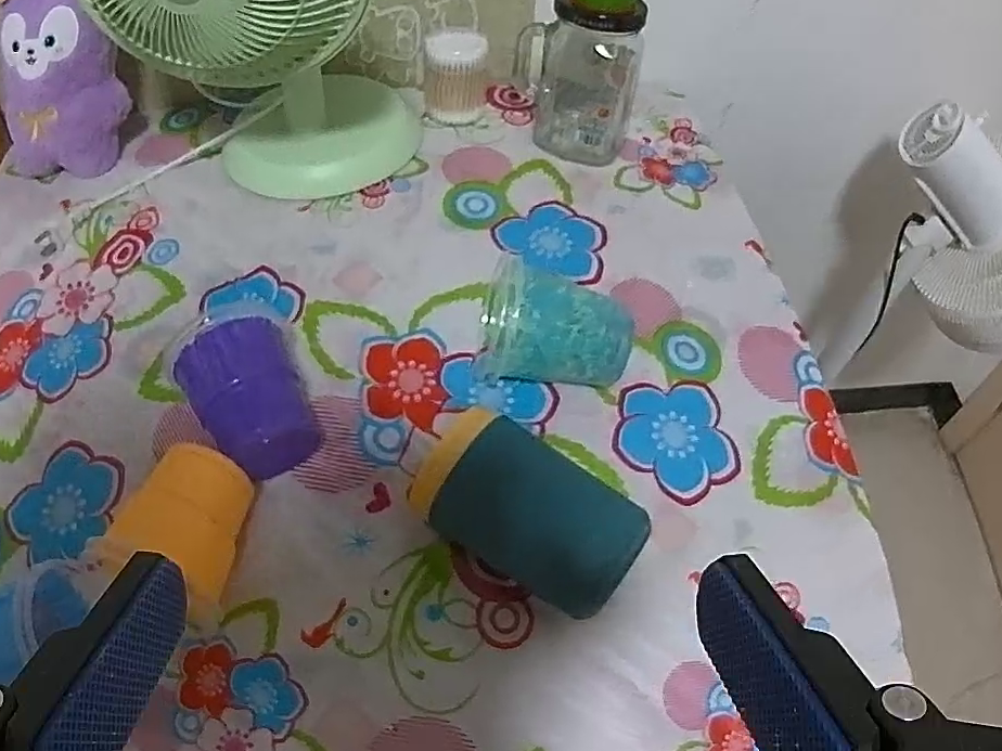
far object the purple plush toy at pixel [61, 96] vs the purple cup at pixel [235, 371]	the purple plush toy
